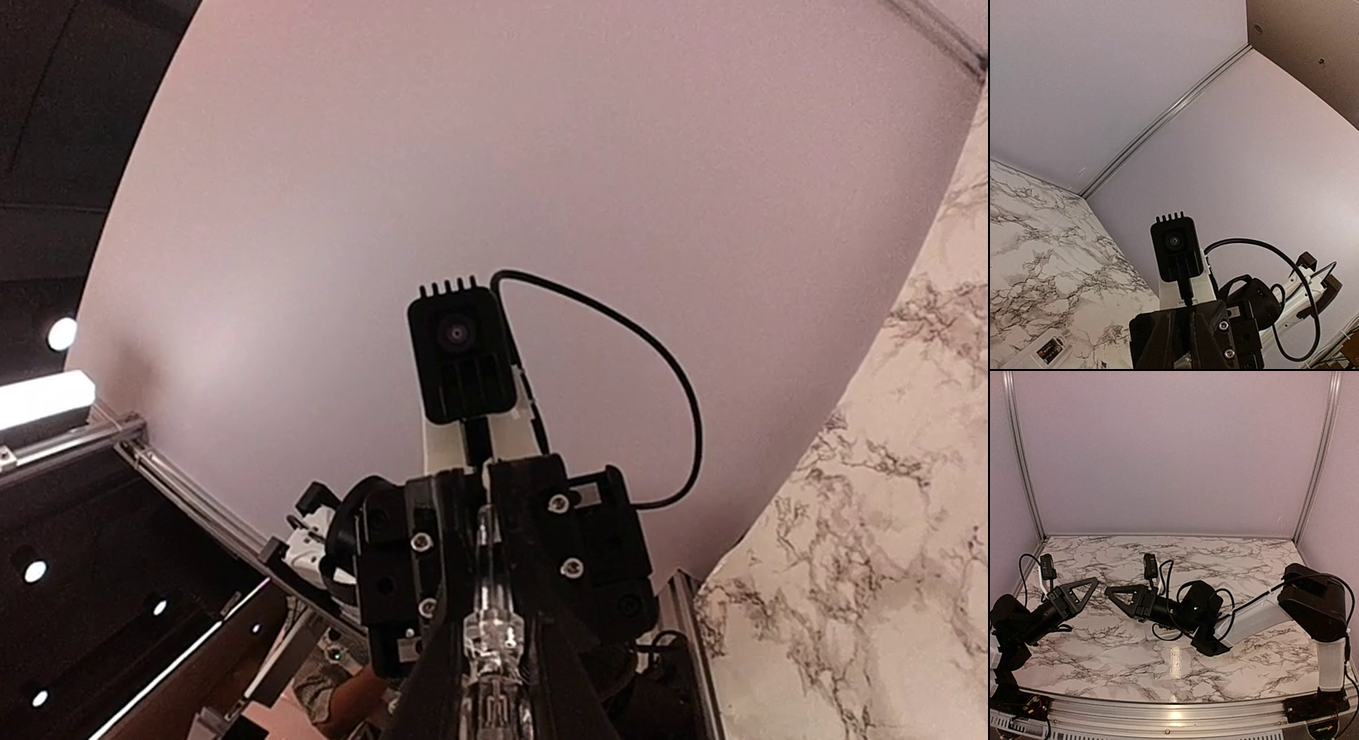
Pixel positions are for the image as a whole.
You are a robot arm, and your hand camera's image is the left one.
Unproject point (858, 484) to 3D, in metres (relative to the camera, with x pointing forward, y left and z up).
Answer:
(0.354, -0.285, -0.089)

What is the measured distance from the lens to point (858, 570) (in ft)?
0.984

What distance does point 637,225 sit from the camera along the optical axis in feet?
1.758

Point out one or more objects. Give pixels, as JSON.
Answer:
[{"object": "thin clear-handled rod", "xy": [492, 626]}]

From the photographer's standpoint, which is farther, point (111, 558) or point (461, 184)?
point (111, 558)

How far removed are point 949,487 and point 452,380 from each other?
1.034 ft

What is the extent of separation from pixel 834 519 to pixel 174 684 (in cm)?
516.1

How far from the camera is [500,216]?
56.1 centimetres

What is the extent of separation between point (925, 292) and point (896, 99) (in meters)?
0.263

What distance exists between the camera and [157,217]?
64.0 cm

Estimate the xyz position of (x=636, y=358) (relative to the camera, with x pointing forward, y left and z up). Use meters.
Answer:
(0.557, -0.149, 0.012)

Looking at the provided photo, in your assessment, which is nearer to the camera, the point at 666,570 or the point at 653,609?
the point at 653,609

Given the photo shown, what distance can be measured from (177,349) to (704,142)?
0.704 m

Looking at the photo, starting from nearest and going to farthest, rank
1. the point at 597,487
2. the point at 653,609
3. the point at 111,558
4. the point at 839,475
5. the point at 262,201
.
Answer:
the point at 653,609 < the point at 597,487 < the point at 839,475 < the point at 262,201 < the point at 111,558

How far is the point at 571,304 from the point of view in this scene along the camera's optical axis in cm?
56.1

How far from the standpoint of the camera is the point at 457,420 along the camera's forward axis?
0.204 m

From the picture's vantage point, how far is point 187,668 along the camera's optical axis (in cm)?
381.3

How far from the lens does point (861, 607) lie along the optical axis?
0.905ft
